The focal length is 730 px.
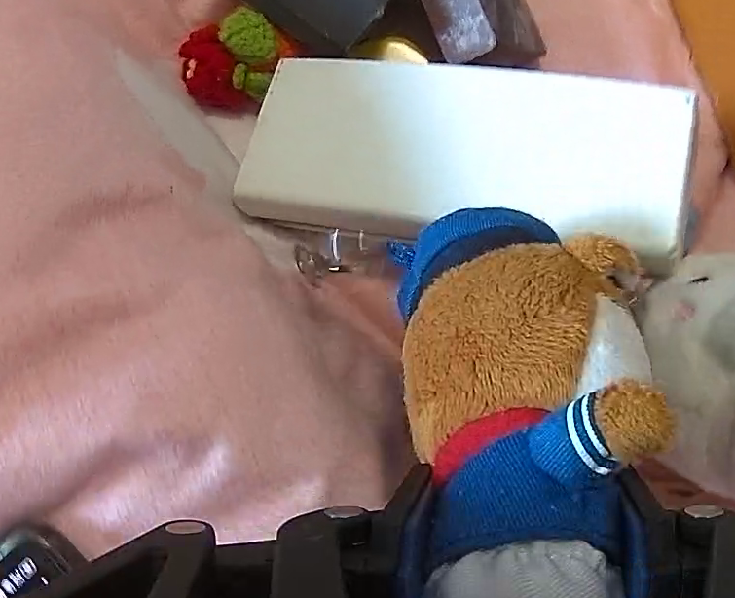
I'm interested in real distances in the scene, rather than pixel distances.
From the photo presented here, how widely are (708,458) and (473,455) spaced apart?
0.098 meters

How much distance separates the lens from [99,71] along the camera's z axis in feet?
0.669

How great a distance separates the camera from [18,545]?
0.141m

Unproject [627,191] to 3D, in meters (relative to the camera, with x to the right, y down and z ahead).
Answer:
(0.072, -0.031, 0.195)

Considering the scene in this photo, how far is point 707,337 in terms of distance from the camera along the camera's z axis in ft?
0.597

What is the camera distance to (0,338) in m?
0.148

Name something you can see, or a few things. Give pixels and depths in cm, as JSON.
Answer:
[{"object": "long white box", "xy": [468, 156], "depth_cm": 21.1}, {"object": "red-and-green crochet toy", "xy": [225, 60], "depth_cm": 25.8}]

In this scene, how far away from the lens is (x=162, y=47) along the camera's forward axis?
10.41 inches

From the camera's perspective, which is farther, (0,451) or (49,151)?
(49,151)

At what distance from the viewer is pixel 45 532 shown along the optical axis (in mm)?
146

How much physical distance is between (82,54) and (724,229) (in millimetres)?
272

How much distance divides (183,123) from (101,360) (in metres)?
0.104

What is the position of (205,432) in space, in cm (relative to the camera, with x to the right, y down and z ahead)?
(-3.7, 3.0, 16.2)

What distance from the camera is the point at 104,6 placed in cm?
24.5

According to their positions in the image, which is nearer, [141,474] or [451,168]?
[141,474]

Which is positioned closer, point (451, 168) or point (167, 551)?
point (167, 551)

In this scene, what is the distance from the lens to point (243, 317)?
0.187 metres
